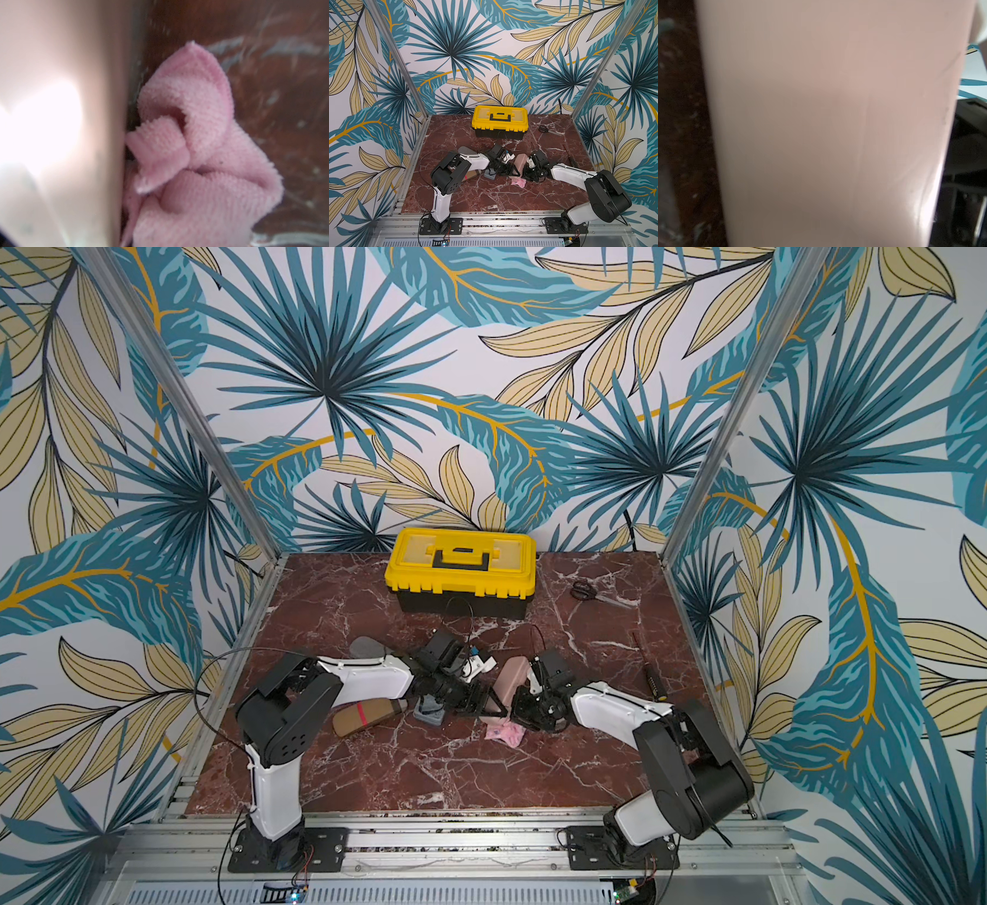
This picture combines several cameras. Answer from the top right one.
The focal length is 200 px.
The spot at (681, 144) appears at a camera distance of 69 mm.
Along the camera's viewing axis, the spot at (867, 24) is 50 mm out.
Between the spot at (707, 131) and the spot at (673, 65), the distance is 22 mm.
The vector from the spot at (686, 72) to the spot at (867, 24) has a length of 60 mm.
